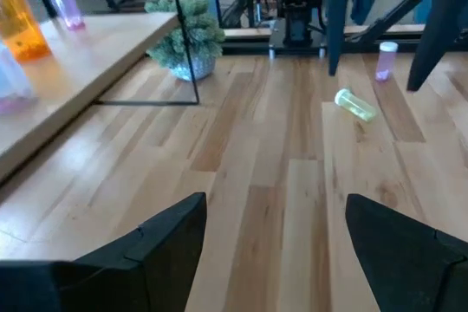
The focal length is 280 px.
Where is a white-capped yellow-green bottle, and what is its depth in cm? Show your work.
Location: (347, 100)
Endpoints: (336, 93), (374, 116)
Span in the image = sqrt((374 - 336)^2 + (116 - 93)^2) = 44 px
Real span ≈ 6.7 cm
Depth = focal length * real span / span in the image = 280 * 6.7 / 44 = 42.6 cm
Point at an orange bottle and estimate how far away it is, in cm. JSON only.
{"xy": [22, 35], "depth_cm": 27.5}
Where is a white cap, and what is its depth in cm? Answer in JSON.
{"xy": [388, 47], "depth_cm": 46.1}
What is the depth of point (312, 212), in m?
0.29
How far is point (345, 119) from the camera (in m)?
0.41
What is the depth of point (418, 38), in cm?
60.1
